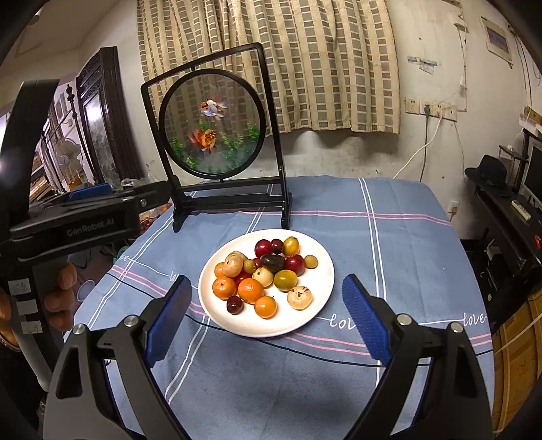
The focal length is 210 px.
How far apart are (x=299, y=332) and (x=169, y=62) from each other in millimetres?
1415

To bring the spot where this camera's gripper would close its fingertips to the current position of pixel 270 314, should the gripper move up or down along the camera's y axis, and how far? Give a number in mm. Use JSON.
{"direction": "down", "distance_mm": 115}

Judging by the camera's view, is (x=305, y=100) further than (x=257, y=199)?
Yes

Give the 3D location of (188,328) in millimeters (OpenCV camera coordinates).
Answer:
(-148, 200, 328)

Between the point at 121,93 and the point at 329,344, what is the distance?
186.4 cm

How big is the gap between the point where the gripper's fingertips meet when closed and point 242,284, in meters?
0.23

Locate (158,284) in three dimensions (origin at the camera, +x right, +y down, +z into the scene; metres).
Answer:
(-0.259, 0.150, 0.426)

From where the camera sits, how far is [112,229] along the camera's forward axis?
0.274 ft

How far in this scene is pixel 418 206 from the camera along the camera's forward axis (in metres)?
0.46

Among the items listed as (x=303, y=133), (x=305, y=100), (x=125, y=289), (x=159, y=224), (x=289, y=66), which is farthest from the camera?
(x=303, y=133)

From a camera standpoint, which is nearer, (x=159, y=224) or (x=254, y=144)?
(x=254, y=144)

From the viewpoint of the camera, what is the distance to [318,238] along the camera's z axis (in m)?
0.46

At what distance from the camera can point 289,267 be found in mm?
379

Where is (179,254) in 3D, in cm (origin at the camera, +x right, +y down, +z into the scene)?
(-23.1, 8.6, 50.3)

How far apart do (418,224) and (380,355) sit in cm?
47.0

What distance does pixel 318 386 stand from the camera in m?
0.22

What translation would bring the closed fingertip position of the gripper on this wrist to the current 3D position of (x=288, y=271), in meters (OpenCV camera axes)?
(0.035, 0.054, 0.233)

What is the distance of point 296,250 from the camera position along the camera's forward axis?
419mm

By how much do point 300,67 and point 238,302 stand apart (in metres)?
1.04

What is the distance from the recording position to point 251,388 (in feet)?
0.76

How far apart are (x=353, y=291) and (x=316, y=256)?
304 millimetres

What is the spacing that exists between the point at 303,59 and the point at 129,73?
4.207 feet

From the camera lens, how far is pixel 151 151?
139.1 cm

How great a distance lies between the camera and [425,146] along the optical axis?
2.670 ft

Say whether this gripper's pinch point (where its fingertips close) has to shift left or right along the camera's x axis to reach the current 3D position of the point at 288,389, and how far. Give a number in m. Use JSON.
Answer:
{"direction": "right", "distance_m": 0.027}

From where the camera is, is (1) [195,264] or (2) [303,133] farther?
(2) [303,133]

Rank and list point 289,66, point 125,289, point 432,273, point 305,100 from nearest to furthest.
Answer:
point 432,273 → point 125,289 → point 289,66 → point 305,100
